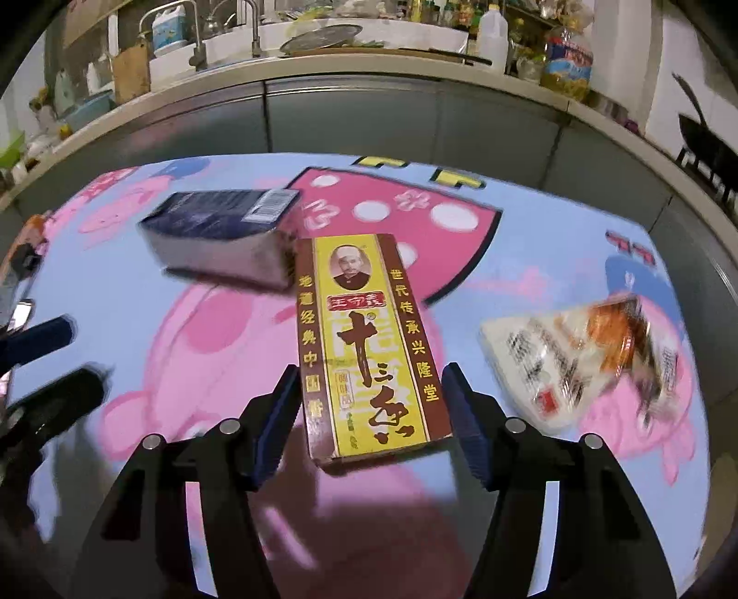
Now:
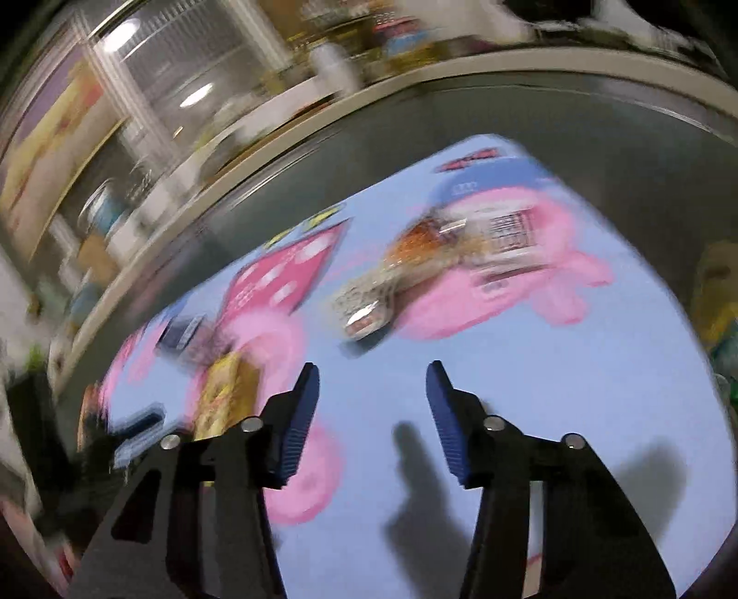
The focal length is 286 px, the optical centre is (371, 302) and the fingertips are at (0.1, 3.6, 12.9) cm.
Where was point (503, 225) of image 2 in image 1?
[669, 364]
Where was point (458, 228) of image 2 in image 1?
[650, 344]
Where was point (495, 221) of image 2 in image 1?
[666, 355]
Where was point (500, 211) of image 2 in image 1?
[666, 343]
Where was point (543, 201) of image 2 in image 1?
[681, 351]
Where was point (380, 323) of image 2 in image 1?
[569, 413]
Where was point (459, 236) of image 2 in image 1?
[649, 354]
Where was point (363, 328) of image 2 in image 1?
[552, 411]
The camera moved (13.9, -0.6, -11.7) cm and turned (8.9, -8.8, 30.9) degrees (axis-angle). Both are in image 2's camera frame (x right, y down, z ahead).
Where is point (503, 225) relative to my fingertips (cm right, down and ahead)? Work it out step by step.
In image 1: (669, 364)
Lens distortion: too large to triangulate
Depth by eye ≈ 20.8 cm
Right of the camera ≈ 10.7 cm
Down from the camera ≈ -6.2 cm
Offset = (right, down, depth) - fingertips = (10.7, -6.2, 20.8) - (0.1, 3.6, 12.9) = (10.6, -9.8, 7.9) cm
Would closing now pinch that exact spot? no
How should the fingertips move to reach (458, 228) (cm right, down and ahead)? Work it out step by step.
In image 1: (650, 344)
Lens distortion: too large to triangulate
Depth by eye ≈ 21.1 cm
Right of the camera ≈ 6.8 cm
Down from the camera ≈ -5.8 cm
Offset = (right, down, depth) - fingertips = (6.8, -5.8, 21.1) - (0.1, 3.6, 12.9) = (6.7, -9.4, 8.2) cm
Would closing now pinch that exact spot? no
